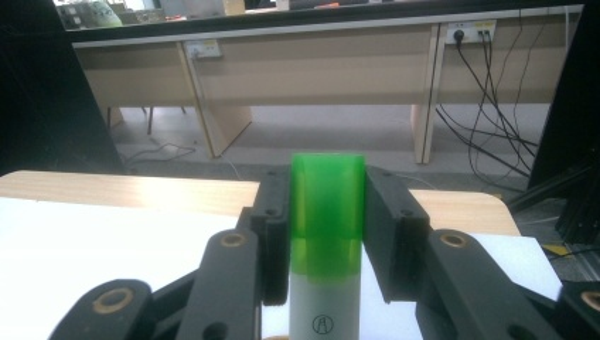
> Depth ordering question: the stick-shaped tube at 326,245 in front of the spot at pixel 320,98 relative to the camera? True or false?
true
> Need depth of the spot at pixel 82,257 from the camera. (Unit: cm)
32.2 centimetres
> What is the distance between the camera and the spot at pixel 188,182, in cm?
45.8 centimetres
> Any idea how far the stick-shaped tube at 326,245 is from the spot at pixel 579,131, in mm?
1265 millimetres
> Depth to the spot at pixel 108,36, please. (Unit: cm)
112.5 centimetres
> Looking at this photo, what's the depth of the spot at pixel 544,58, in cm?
120.1 centimetres
